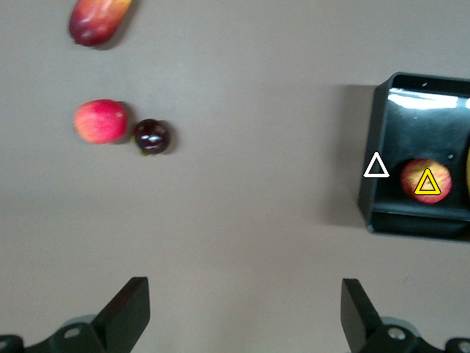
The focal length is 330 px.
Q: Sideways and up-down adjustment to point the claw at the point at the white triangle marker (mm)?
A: Right: 174 millimeters, up: 45 millimeters.
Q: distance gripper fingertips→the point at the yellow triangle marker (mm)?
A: 446 millimeters.
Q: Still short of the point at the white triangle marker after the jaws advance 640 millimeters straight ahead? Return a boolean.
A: False
